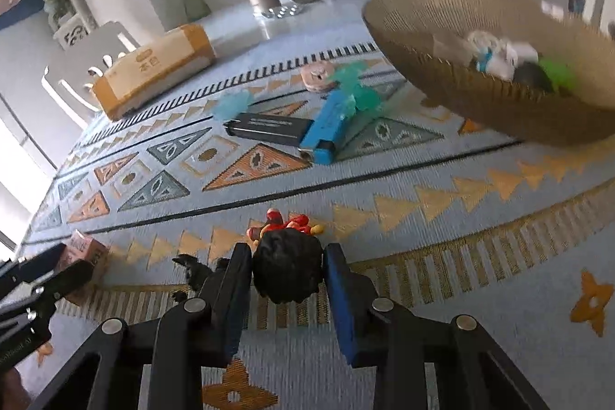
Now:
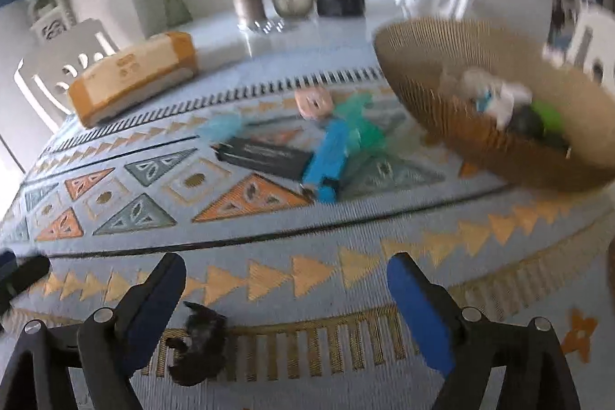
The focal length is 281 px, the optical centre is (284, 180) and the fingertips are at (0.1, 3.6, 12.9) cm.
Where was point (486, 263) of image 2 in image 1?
[483, 219]
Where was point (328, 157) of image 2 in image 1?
[325, 122]
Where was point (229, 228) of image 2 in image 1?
[235, 192]
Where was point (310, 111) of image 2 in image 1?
[314, 83]
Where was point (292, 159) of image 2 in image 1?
[292, 127]
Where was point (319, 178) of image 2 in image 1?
[316, 142]
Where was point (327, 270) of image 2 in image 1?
[320, 226]
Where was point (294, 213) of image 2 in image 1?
[293, 175]
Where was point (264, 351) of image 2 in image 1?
[256, 302]
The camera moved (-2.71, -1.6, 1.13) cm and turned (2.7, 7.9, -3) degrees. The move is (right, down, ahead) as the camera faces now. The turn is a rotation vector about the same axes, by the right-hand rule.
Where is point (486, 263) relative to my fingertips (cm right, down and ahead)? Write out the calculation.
Same point in image 1: (483, 219)
Lens distortion: too large to triangulate
Depth by eye ≈ 13.0 cm
Right of the camera ≈ 12.0 cm
Down from the camera ≈ 5.0 cm
From the fingertips = (right, down, depth) − fingertips = (12.0, 5.0, 13.0) − (0.1, 3.6, 12.9) = (11.9, 1.4, 0.1) cm
Between the fingers? no
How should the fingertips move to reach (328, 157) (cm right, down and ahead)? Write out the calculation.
Same point in image 1: (325, 122)
Lens distortion: small
Corrected for the turn = (325, 122) rotated by (-2.7, -7.9, 3) degrees = (288, 137)
Shift in x = 288 − 328 = -40 px
Pixels from centre = 288 − 284 = 4 px
Depth = (focal length × move right − pixels from centre × move ahead) ÷ shift = (281 × (-2.71) − 4 × 1.13) ÷ (-40) = (-761.51 − 4.52) ÷ (-40) = -766.03 ÷ (-40) = 19.2 cm
Right of the camera = (x − centre x) × depth ÷ focal length = (328 − 284) × 19.2 ÷ 281 = 3.0 cm
Down from the camera = (y − centre y) × depth ÷ focal length = (157 − 180) × 19.2 ÷ 281 = -1.6 cm
From the fingertips = (right, down, depth) − fingertips = (3.0, -1.6, 19.2) − (0.1, 3.6, 12.9) = (2.9, -5.2, 6.3) cm
Between the fingers? no
